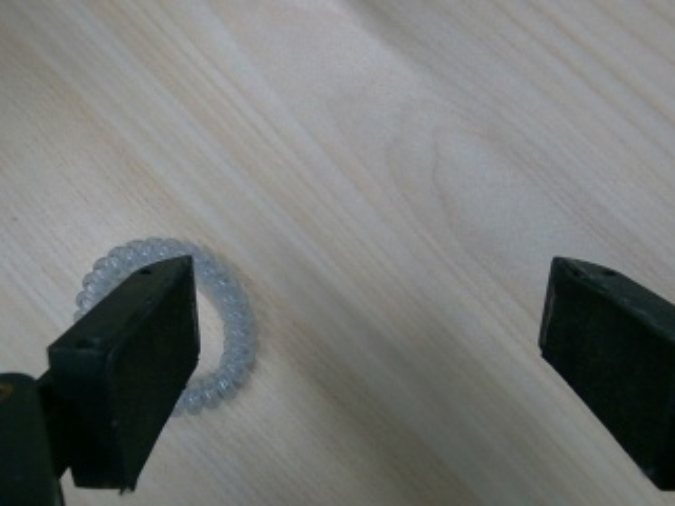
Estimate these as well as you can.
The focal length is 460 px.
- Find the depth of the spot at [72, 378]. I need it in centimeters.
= 6.3
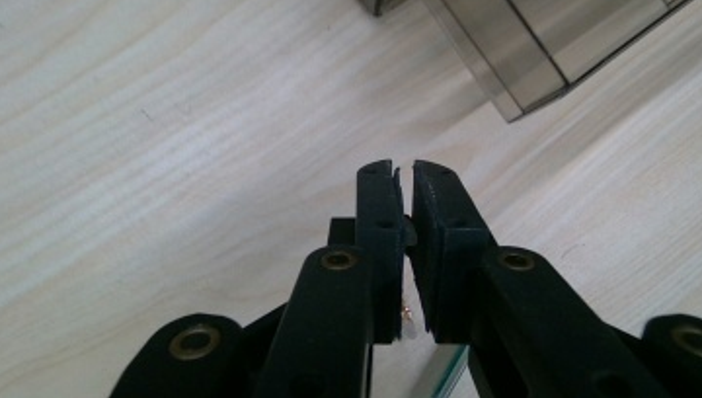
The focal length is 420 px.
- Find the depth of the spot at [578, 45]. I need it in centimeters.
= 18.2
